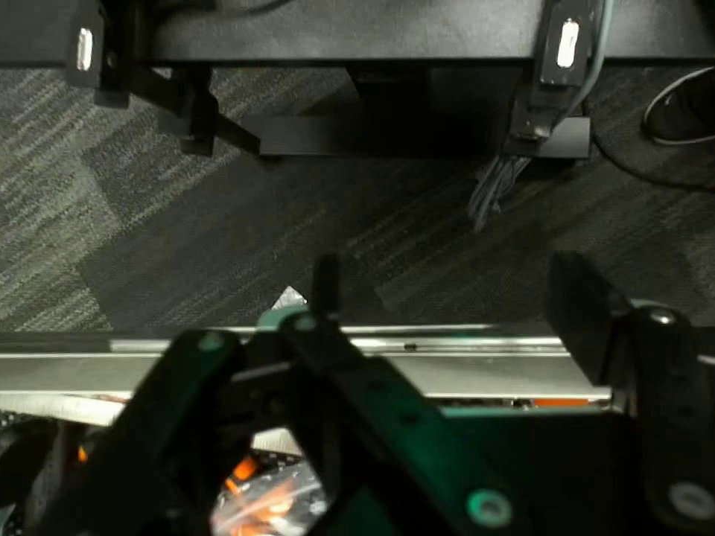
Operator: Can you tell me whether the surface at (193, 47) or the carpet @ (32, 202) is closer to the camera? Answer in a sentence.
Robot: Comparing the surface at (193, 47) and the carpet @ (32, 202), the smaller distance from the camera belongs to the surface at (193, 47).
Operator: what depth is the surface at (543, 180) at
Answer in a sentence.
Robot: From the viewpoint of this photo, the surface at (543, 180) is 39.9 in away.
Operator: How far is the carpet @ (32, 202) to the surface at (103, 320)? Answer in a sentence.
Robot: The vector from the carpet @ (32, 202) to the surface at (103, 320) has a length of 12.0 in.
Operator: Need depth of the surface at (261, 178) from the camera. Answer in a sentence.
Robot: The z-distance from the camera to the surface at (261, 178) is 43.7 in.
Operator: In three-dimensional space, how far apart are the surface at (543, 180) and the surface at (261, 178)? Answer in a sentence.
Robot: The distance of the surface at (543, 180) from the surface at (261, 178) is about 21.9 in.
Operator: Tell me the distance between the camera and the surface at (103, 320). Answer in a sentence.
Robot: From the lens, the surface at (103, 320) is about 46.8 in away.
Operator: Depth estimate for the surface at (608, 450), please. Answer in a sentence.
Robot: Seen from the camera, the surface at (608, 450) lies at a depth of 3.4 in.
